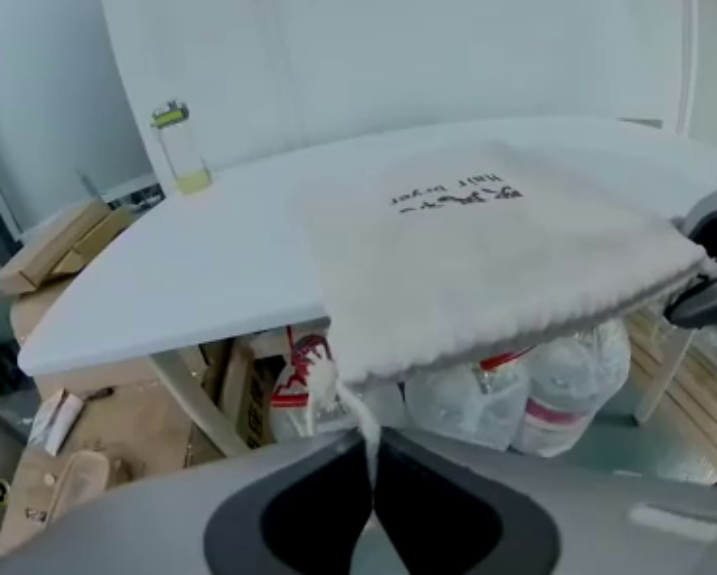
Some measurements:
**Using depth, how far is pixel (x=280, y=274) from the small bottle at (x=172, y=145), in m? Answer in JSON.**
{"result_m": 0.467}

**Using depth, how far is pixel (x=561, y=80) from pixel (x=174, y=230), in m? Answer in JSON.**
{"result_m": 1.015}

**Using depth, how far is pixel (x=575, y=377) from pixel (x=534, y=112), in m? Answer in JSON.**
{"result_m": 0.709}

**Using depth, how far is pixel (x=153, y=137) from pixel (x=278, y=253), in m? Answer in JSON.**
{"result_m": 0.628}

